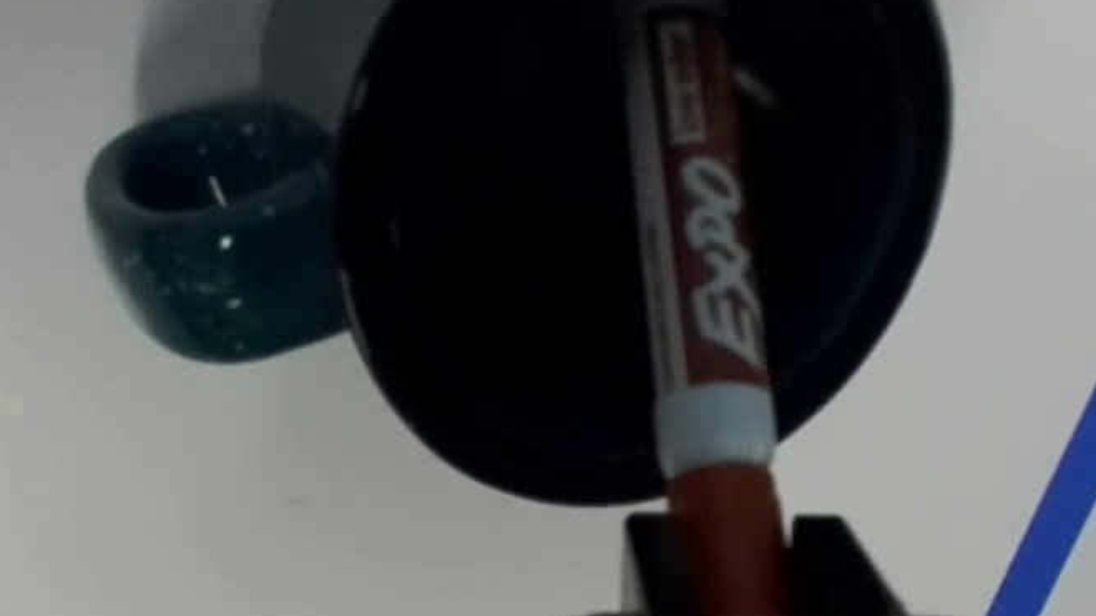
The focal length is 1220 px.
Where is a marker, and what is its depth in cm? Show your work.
Pixel: (681, 78)
Edges: (648, 304), (757, 292)
Apparent size = √((757 - 648)² + (304 - 292)²) = 110 px
True size ≈ 1.6 cm
Depth = focal length · true size / apparent size = 1220 · 1.6 / 110 = 17.7 cm
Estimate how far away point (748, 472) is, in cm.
16.6
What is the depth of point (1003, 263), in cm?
32.9
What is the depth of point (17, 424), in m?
0.26
